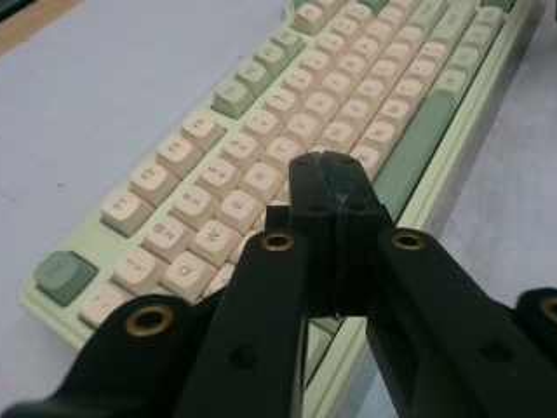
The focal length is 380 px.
In camera coordinates, the spacebar seen at [418, 145] has a depth of 18 cm.
Measured from the camera, the surface at [503, 182] is 20 cm away.
Between the surface at [218, 190] and the surface at [39, 141], the nearer to the camera turns out to be the surface at [218, 190].
The surface at [4, 363] has a depth from the camera of 18 cm.
The surface at [364, 103] has a depth from the camera of 20 cm.
